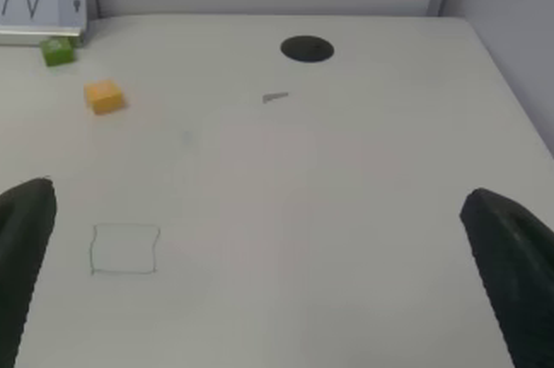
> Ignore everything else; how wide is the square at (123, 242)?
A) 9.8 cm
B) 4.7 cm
B)
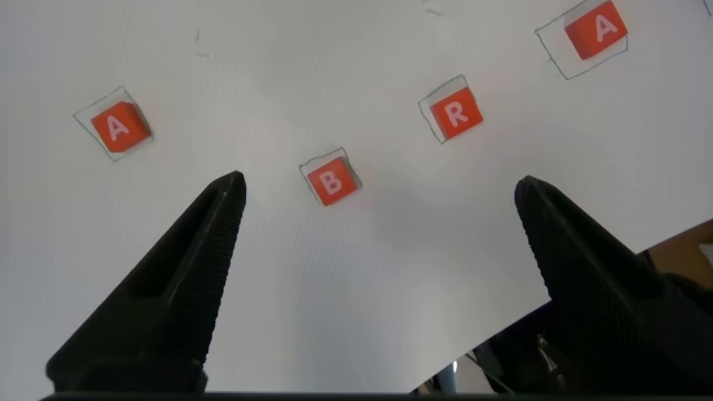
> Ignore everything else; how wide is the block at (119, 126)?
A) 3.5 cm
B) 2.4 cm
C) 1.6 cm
A)
